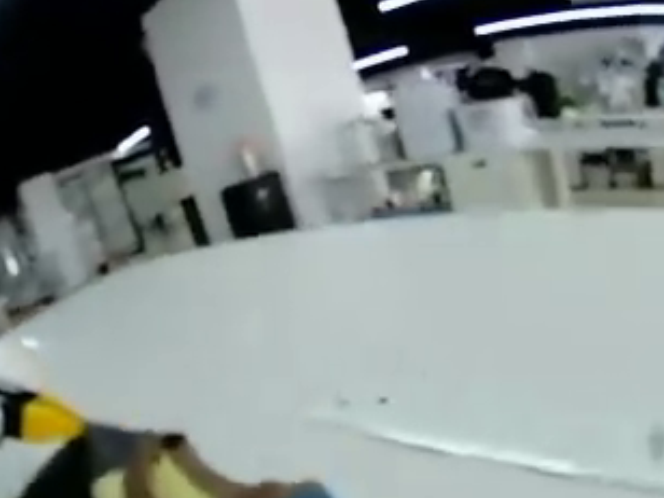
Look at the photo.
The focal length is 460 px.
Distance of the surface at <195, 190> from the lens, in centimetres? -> That's 331.6 centimetres.
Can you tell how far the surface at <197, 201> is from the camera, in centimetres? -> Depth: 333.8 centimetres.
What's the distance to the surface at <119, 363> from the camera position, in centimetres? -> Depth: 59.1 centimetres.
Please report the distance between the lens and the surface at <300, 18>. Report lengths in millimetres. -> 2903 millimetres, roughly.
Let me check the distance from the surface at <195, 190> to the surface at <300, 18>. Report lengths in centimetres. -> About 148.5 centimetres, straight-line.
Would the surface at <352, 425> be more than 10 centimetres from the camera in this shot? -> Yes.
